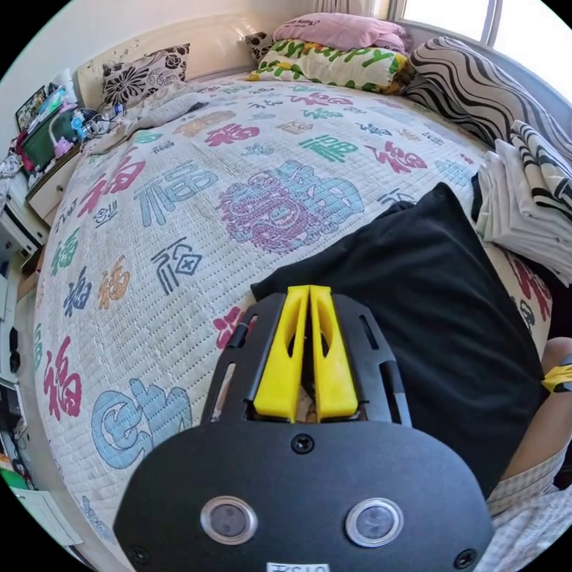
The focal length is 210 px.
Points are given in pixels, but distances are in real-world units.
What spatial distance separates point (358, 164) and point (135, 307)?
400 millimetres

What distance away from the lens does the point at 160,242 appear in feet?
0.801

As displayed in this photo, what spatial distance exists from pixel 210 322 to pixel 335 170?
11.59 inches

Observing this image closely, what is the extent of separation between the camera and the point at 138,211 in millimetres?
284

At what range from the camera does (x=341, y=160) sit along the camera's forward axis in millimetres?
314

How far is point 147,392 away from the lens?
0.555 feet

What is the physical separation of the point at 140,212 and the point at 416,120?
84.3cm

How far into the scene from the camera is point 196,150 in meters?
0.368

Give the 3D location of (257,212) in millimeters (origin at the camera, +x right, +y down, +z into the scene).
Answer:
(-39, -96, 258)

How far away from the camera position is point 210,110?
21.13 inches

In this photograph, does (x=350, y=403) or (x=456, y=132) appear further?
(x=456, y=132)

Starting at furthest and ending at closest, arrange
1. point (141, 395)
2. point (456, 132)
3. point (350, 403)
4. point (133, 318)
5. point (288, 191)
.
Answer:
point (456, 132), point (288, 191), point (133, 318), point (141, 395), point (350, 403)

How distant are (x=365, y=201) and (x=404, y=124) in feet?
1.548

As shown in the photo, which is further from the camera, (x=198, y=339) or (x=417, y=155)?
(x=417, y=155)

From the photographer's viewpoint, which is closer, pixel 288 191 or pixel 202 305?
pixel 202 305

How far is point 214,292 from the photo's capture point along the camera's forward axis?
0.682ft

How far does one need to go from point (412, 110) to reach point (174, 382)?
1.112m

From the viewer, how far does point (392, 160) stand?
0.321m

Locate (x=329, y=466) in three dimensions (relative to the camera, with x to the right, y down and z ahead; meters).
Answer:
(0.010, 0.046, 0.040)

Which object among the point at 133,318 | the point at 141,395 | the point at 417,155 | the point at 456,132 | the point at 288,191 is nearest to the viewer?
the point at 141,395

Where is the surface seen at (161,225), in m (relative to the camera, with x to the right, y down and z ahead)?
(-0.180, -0.084, 0.259)

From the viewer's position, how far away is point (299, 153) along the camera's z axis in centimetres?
33.0

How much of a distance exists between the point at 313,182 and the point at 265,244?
13.8 cm
